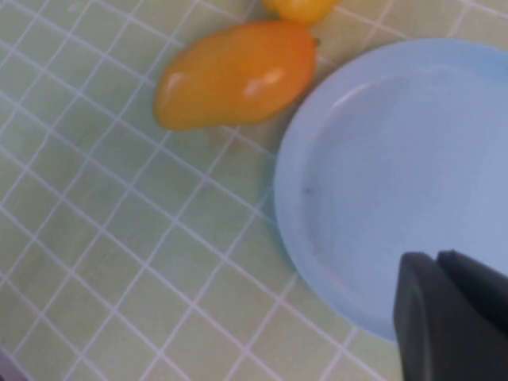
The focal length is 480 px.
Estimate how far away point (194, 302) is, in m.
0.347
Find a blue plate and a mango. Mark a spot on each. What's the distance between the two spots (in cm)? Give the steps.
Blue plate: pixel (317, 238), depth ≈ 31.9 cm
Mango: pixel (235, 73), depth ≈ 31.8 cm
Gap across the image ≈ 12.2 cm
Depth gap = 31.9 − 31.8 = 0.1 cm
Distance = √(gap across the image² + depth gap²) = √(12.2² + 0.1²) = 12.2 cm
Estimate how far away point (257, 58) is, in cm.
31.7
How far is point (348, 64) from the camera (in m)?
0.334
